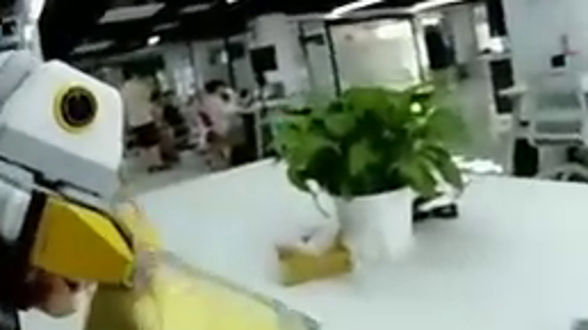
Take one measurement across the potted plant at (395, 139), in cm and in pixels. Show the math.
Actual size ~ 26.6 cm
Endpoints: (330, 195), (441, 101)
Size in the image = sqrt((441 - 330)**2 + (195 - 101)**2) = 145 px
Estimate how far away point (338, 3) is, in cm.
543.5
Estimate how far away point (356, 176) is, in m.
0.81
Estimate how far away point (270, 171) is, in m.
1.86
